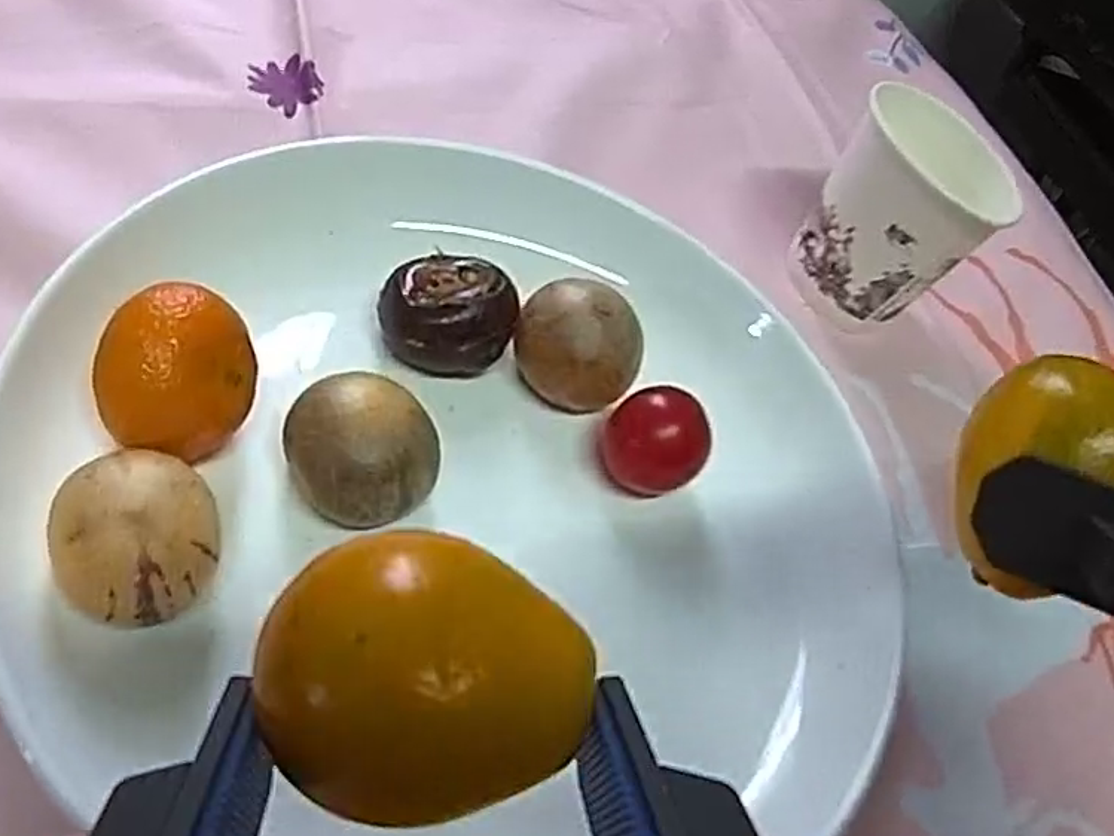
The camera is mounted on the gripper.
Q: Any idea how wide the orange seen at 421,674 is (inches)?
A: approx. 1.5 in
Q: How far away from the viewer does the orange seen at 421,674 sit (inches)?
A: approx. 3.9 in
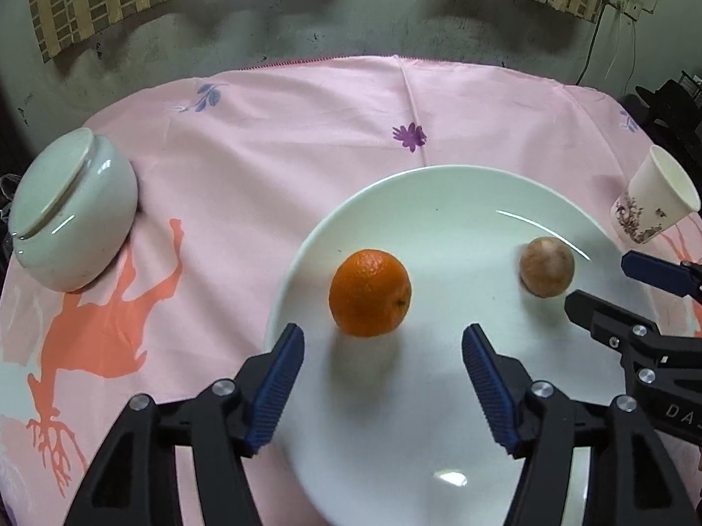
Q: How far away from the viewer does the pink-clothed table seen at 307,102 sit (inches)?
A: approx. 10.7 in
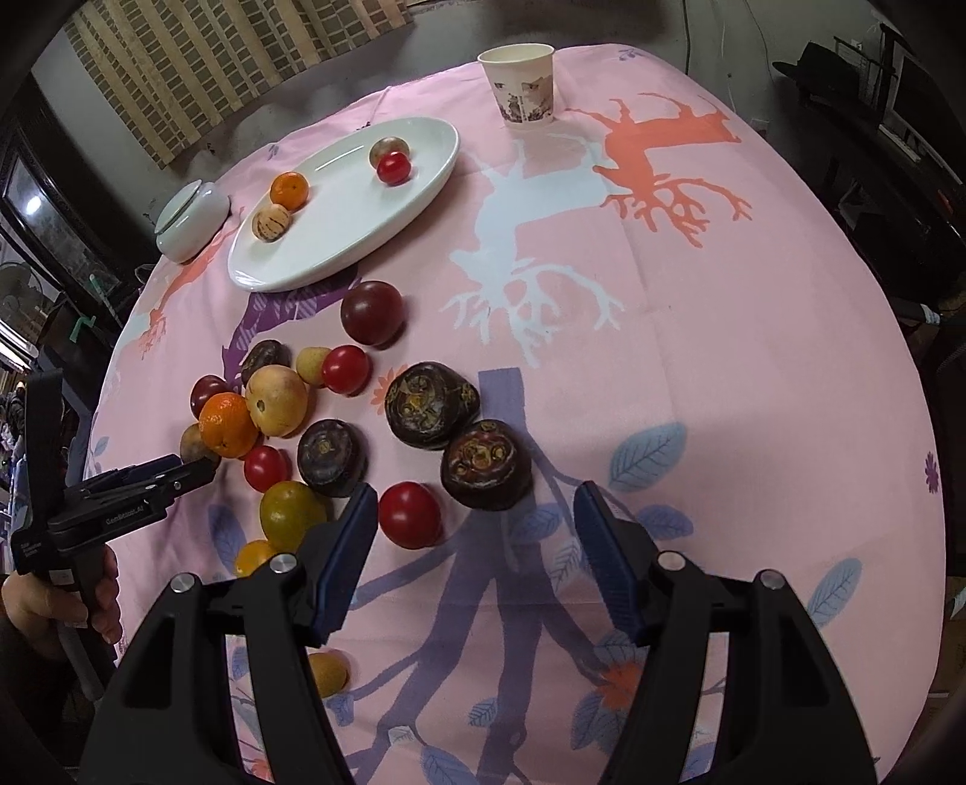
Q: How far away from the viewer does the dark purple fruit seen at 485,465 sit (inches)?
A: approx. 6.5 in
